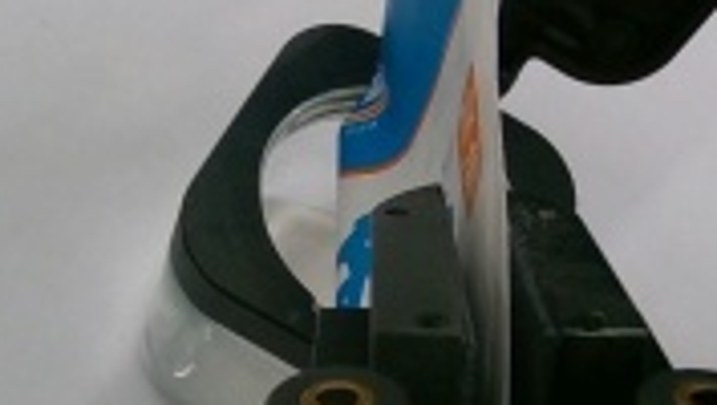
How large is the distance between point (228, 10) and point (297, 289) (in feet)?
0.512

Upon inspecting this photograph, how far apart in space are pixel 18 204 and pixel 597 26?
0.517 feet

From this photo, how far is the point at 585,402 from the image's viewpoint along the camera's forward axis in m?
0.079

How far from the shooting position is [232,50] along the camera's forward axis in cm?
28.8

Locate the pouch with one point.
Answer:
(459, 111)

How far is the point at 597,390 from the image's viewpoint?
0.258 ft

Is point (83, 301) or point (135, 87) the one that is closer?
point (83, 301)

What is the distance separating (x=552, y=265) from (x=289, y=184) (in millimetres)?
184

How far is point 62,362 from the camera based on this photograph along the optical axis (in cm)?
22.5

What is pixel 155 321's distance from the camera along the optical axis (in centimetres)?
23.4

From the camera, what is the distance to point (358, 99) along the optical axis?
19.3cm

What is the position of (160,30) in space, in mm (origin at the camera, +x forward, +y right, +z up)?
(283, -62, 54)

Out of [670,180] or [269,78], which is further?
[670,180]

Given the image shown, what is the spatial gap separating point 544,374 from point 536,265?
0.050 feet

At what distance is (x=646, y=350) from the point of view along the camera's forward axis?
7.8 centimetres

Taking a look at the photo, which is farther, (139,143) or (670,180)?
(670,180)

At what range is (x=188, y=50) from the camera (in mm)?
283

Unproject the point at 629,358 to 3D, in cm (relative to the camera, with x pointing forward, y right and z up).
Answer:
(7.8, 2.5, -1.4)
